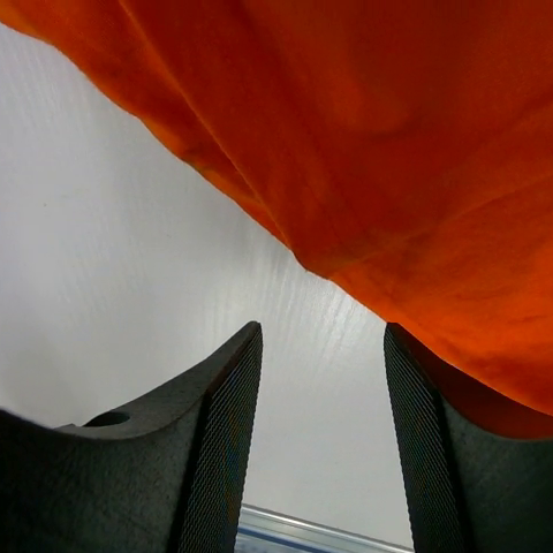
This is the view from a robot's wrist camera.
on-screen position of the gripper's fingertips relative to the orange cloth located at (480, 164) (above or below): below
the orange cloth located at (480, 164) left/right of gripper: right
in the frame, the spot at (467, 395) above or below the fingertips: below
